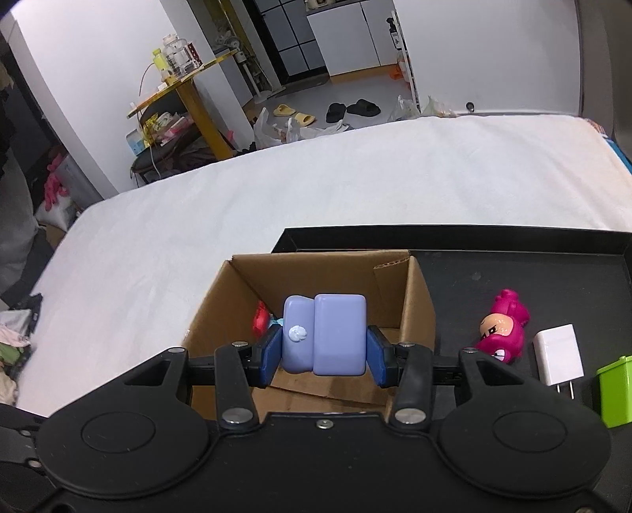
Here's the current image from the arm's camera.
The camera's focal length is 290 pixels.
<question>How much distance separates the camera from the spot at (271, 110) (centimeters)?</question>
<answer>That's 220.7cm.</answer>
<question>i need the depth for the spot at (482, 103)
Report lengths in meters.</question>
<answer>It's about 1.118m away.</answer>
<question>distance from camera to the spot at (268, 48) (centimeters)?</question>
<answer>240.2cm, roughly.</answer>
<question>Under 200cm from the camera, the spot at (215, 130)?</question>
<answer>Yes</answer>
